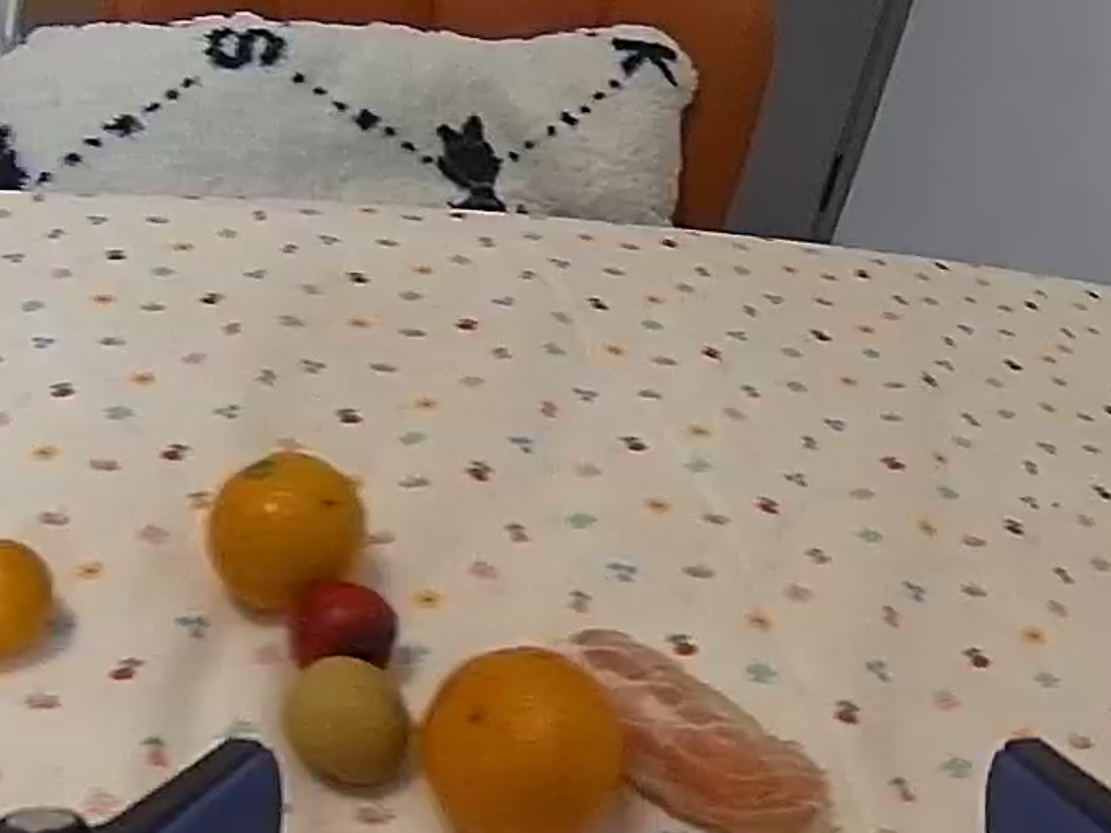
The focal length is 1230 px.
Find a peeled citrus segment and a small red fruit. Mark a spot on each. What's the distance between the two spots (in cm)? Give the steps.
Peeled citrus segment: pixel (715, 759), depth ≈ 25.9 cm
Small red fruit: pixel (343, 622), depth ≈ 26.6 cm
Difference across the image ≈ 8.7 cm
Depth difference = 26.6 - 25.9 = 0.7 cm
Total distance = √(difference across the image² + depth difference²) = √(8.7² + 0.7²) = 8.7 cm
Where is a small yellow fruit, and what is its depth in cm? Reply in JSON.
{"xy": [4, 597], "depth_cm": 24.9}
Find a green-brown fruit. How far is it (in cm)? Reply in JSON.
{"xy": [346, 721], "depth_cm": 24.5}
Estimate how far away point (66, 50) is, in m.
0.651
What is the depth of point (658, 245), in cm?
51.2
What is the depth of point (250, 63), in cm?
69.2
